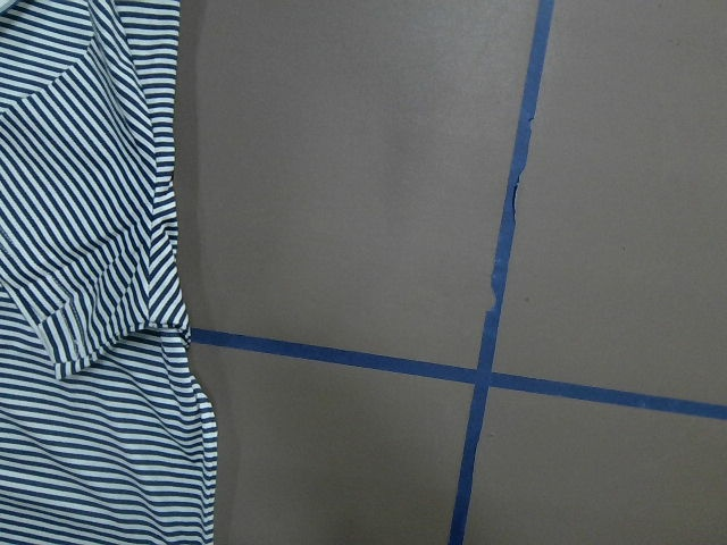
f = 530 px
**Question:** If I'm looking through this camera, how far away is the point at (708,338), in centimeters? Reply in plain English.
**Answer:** 36.2 cm or so.

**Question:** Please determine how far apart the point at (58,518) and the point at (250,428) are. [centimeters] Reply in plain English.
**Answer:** 13.9 cm or so.

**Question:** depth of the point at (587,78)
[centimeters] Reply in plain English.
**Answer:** Depth: 35.3 cm.

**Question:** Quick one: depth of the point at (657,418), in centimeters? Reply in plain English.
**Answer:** Close to 36.2 cm.

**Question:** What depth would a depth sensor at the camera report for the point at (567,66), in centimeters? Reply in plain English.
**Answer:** The depth is 35.2 cm.

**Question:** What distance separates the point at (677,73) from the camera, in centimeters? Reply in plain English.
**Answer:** I'd say 35.5 cm.

